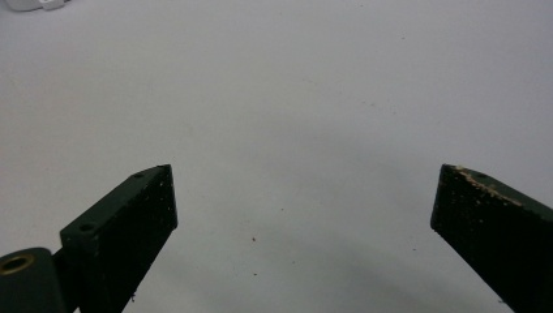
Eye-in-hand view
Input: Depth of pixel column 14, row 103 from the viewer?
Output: 19.1 cm, roughly.
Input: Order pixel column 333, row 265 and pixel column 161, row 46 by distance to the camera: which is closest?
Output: Pretty sure it's pixel column 333, row 265.
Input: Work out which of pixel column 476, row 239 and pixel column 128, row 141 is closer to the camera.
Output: That's pixel column 476, row 239.
